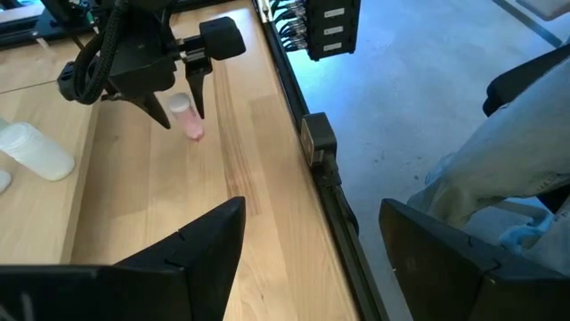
### I'm aiming for the white bottle seen at <36, 152>: left or right from here? Tell me briefly.
The answer is left.

### Quick check: fingertips to the pink bottle seen at <181, 107>, along the approach axis, how far? Tell me briefly.
Roughly 241 millimetres ahead of the tips.

### What's the sideways correction so the jaws line up with the pink bottle seen at <181, 107>? Tell me briefly.
My estimate is 136 millimetres left.

### Range to the white bottle seen at <36, 152>? Tell me briefly.
Estimated at 288 millimetres.

